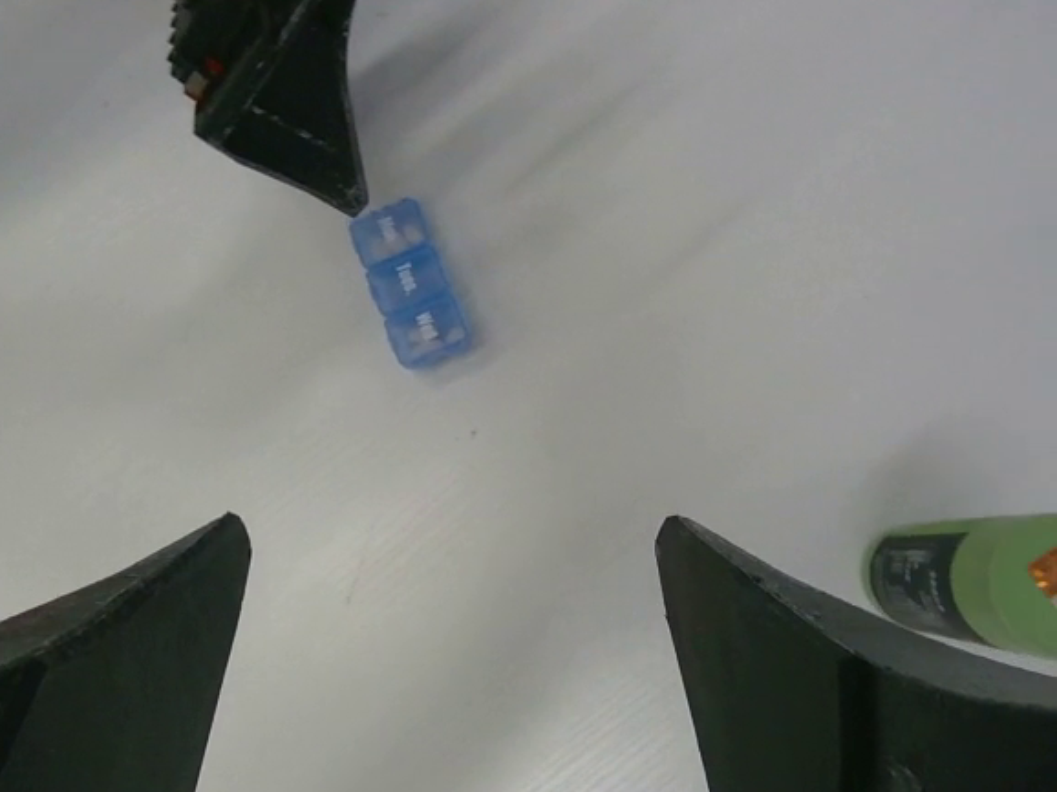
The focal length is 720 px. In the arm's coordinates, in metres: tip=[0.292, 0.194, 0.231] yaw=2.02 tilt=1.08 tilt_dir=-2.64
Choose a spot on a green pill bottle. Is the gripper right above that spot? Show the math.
Green pill bottle: pixel (973, 580)
Spot straight below the gripper: (504, 562)
Error right in the picture ≈ 0.169 m
Error up in the picture ≈ -0.009 m
Picture right, in the arm's axes = (cos(yaw), sin(yaw)) = (cos(2.02), sin(2.02)) = (-0.434, 0.901)
Picture up, in the arm's axes = (-sin(yaw), cos(yaw)) = (-0.901, -0.434)
Move = error right · picture right + error up · picture up = 0.169 · (-0.434, 0.901) + (-0.009) · (-0.901, -0.434) = (-0.065, 0.156) m
Goal = tip + move = (0.292, 0.194) + (-0.065, 0.156) = (0.227, 0.350) m
Length of the move = √((-0.065)² + 0.156²) = 0.169 m
Lined up (within 0.02 m)? 0.169 ≥ 0.02, so no
